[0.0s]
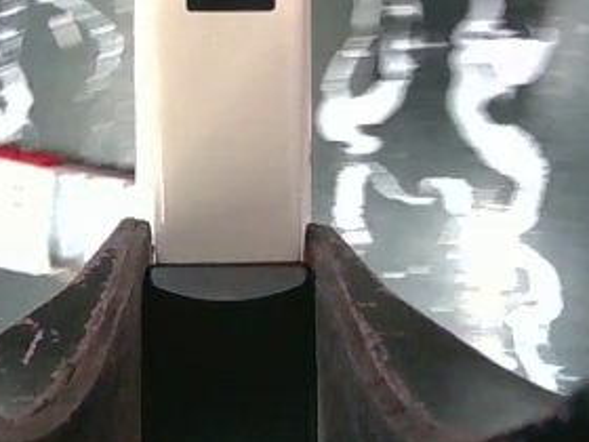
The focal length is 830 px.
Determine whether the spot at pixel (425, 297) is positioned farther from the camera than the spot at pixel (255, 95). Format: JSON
{"answer": true}

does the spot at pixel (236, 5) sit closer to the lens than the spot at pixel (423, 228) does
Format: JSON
{"answer": true}

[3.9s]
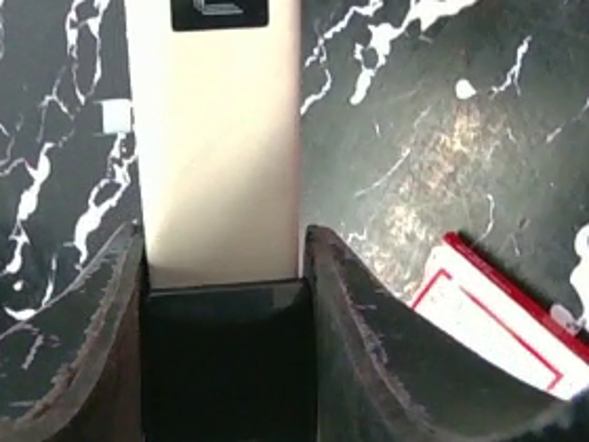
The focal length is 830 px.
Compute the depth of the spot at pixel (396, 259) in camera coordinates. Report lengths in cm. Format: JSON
{"answer_cm": 25.6}

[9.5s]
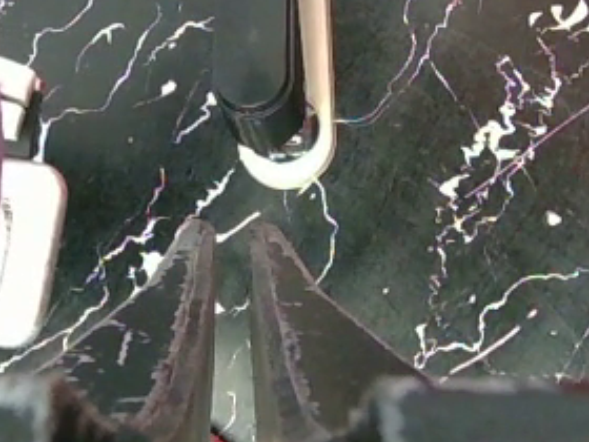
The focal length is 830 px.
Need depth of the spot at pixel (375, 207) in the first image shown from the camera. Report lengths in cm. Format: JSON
{"answer_cm": 26.3}

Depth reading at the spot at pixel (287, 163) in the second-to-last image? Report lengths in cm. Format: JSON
{"answer_cm": 12.0}

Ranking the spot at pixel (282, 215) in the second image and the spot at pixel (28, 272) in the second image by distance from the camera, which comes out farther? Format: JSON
{"answer": "spot at pixel (28, 272) in the second image"}

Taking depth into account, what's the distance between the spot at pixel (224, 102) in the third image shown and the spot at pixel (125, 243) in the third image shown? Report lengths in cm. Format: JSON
{"answer_cm": 9.1}

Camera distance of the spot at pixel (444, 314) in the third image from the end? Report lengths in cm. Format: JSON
{"answer_cm": 27.1}

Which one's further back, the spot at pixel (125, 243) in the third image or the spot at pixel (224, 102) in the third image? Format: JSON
{"answer": "spot at pixel (125, 243) in the third image"}

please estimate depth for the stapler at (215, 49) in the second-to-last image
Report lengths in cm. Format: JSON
{"answer_cm": 11.2}

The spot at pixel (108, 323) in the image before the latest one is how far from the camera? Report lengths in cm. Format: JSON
{"answer_cm": 9.8}

